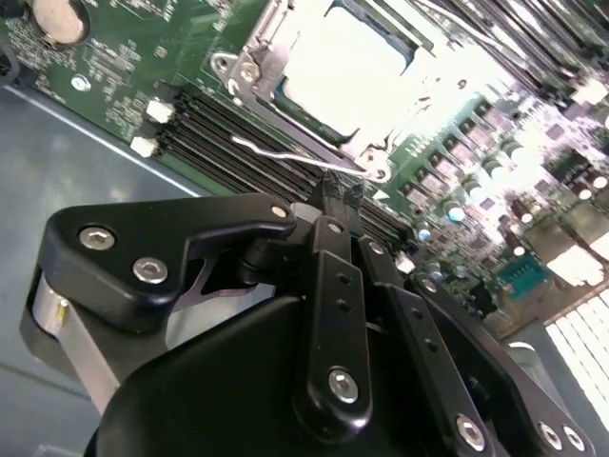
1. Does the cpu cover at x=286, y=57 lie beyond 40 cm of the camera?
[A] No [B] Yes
A
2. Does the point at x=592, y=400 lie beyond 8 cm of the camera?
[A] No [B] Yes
B
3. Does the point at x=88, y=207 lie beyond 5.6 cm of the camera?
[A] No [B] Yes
B
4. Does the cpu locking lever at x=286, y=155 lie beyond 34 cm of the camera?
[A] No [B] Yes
A
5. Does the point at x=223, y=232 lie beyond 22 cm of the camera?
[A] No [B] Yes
A
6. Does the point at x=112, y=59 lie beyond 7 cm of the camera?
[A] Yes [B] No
A
